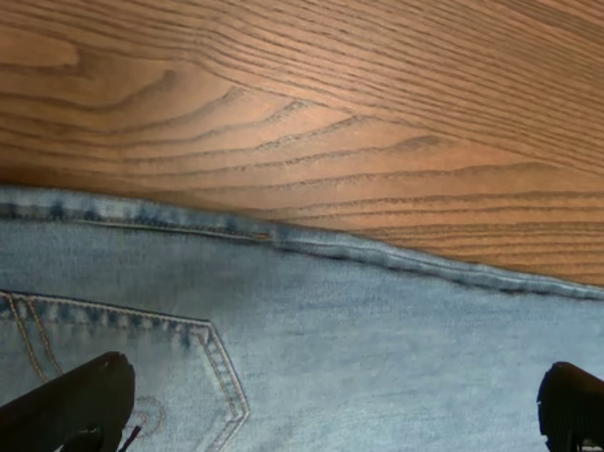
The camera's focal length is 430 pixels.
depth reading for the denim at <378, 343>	265mm
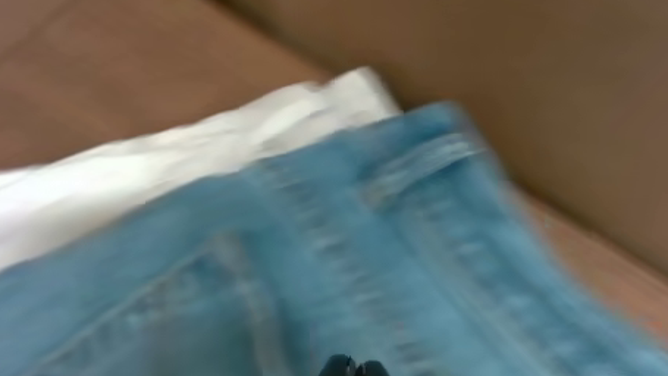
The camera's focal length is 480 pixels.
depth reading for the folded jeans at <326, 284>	195mm
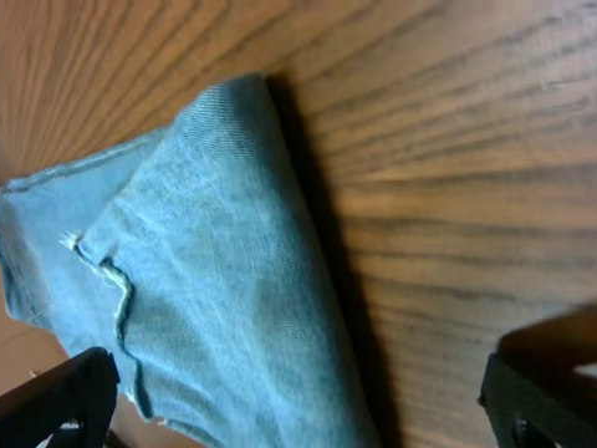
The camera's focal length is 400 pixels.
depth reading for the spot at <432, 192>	94mm
